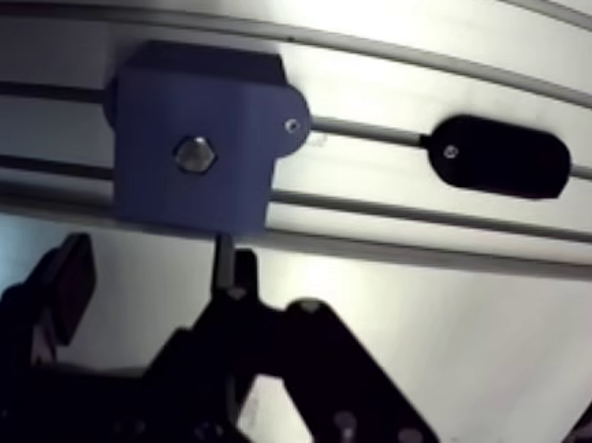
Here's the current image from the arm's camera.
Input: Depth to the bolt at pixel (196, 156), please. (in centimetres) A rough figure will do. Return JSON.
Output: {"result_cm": 24}
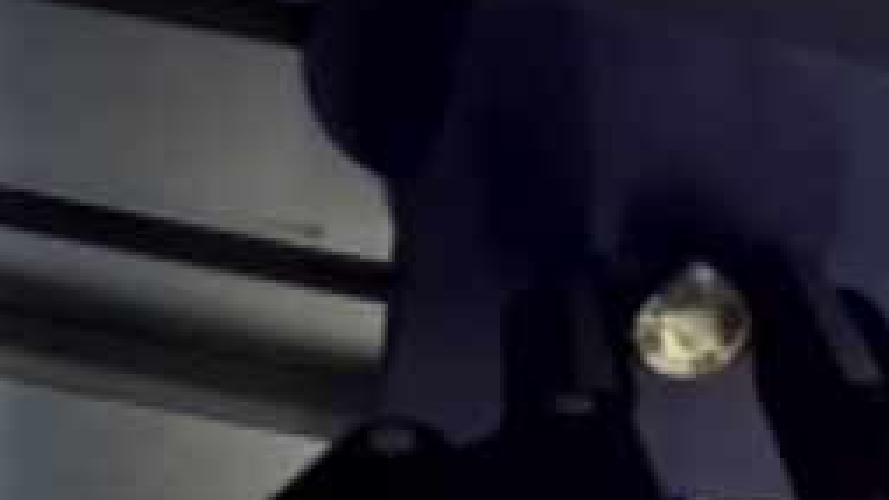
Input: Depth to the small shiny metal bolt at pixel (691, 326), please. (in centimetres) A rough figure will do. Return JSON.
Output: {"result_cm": 18}
